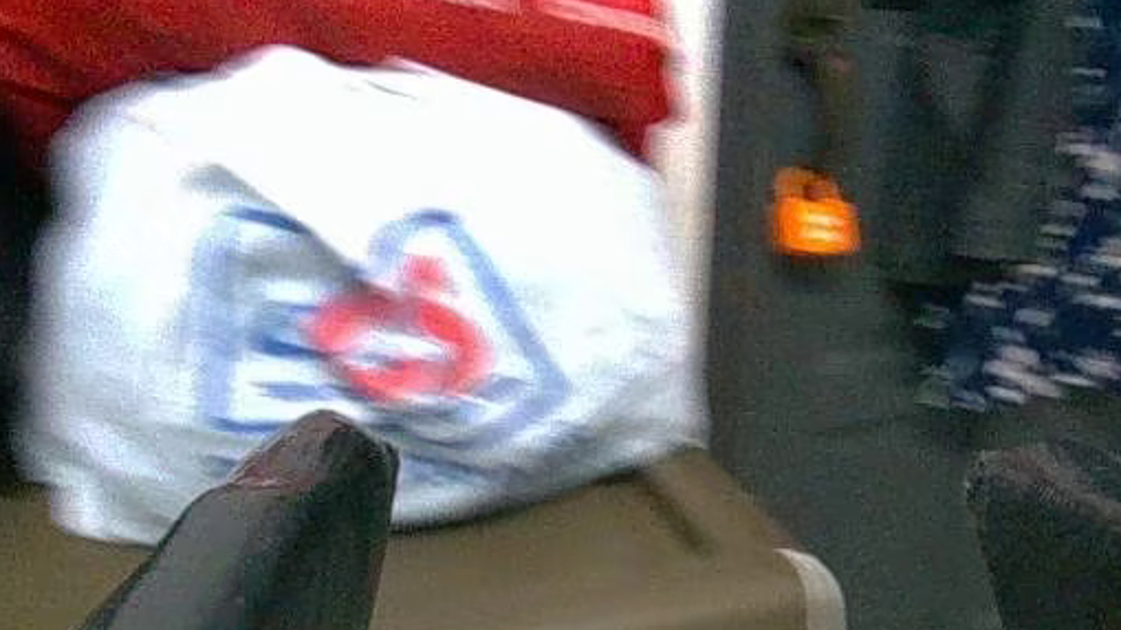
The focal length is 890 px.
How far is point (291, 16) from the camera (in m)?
0.453
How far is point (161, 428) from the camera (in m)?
0.390
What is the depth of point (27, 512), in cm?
45.2
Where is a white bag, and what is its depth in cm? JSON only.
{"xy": [406, 250], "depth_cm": 40.1}
